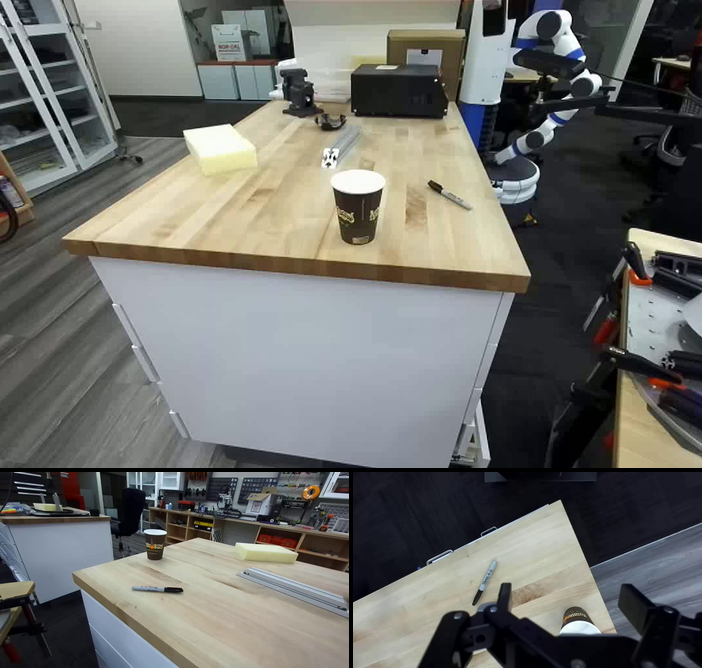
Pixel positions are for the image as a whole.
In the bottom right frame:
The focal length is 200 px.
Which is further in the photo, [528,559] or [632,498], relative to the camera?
[632,498]

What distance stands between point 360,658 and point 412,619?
24.6 cm

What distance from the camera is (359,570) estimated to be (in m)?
1.557

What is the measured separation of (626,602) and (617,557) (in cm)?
123.7

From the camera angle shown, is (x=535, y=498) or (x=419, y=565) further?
(x=419, y=565)

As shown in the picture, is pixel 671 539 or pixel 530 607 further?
pixel 671 539

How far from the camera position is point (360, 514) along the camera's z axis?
146.8cm

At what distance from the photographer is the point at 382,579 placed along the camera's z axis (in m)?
1.554

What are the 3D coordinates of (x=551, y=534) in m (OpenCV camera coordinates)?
(0.053, -0.086, 0.469)

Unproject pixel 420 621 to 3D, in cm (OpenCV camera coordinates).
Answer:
(-30.7, 14.4, 56.7)

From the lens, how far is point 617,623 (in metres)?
1.382

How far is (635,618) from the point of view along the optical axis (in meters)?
0.138

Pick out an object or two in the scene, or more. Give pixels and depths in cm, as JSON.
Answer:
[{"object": "marker", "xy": [484, 582], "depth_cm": 50.4}, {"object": "tabletop", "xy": [540, 539], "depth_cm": 47.5}, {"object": "cup", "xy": [577, 621], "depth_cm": 39.1}]

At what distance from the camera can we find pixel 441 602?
0.545 m

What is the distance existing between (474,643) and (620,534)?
1.309m

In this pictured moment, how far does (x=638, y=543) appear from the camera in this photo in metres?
1.242

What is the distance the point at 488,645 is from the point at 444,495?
1464 mm

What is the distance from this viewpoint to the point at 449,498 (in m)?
1.356
